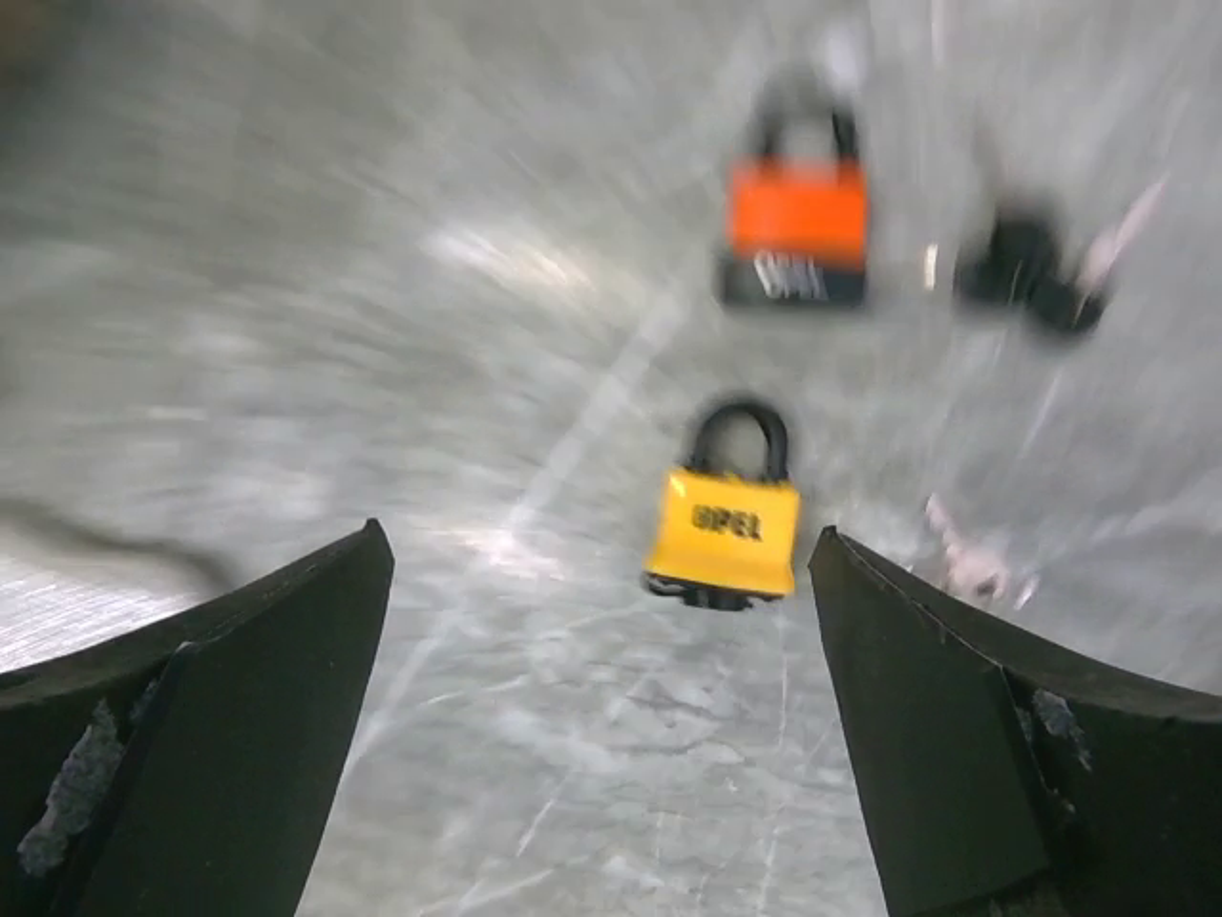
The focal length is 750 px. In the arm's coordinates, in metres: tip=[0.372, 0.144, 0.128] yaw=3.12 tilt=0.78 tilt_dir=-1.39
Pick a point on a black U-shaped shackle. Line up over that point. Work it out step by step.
Black U-shaped shackle: at (745, 405)
Spot straight below the gripper: (671, 476)
Error right in the image ≈ 0.023 m
Error up in the image ≈ 0.021 m
Image right, in the arm's axes = (cos(yaw), sin(yaw)) = (cos(3.12), sin(3.12)) = (-1.000, 0.022)
Image up, in the arm's axes = (-sin(yaw), cos(yaw)) = (-0.022, -1.000)
Move = error right × image right + error up × image up = 0.023 × (-1.000, 0.022) + 0.021 × (-0.022, -1.000) = (-0.023, -0.020) m
Target = tip + move = (0.372, 0.144) + (-0.023, -0.020) = (0.349, 0.124) m
Length of the move = √((-0.023)² + (-0.020)²) = 0.030 m
Lined up before moving (within 0.02 m)? 0.030 ≥ 0.02, so no
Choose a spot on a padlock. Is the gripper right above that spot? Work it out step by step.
Padlock: at (728, 530)
Spot straight below the gripper: (671, 476)
Error right in the image ≈ 0.019 m
Error up in the image ≈ -0.017 m
Image right, in the arm's axes = (cos(yaw), sin(yaw)) = (cos(3.12), sin(3.12)) = (-1.000, 0.022)
Image up, in the arm's axes = (-sin(yaw), cos(yaw)) = (-0.022, -1.000)
Move = error right × image right + error up × image up = 0.019 × (-1.000, 0.022) + (-0.017) × (-0.022, -1.000) = (-0.019, 0.017) m
Target = tip + move = (0.372, 0.144) + (-0.019, 0.017) = (0.353, 0.161) m
Length of the move = √((-0.019)² + 0.017²) = 0.025 m
Lined up (within 0.02 m)? 0.025 ≥ 0.02, so no
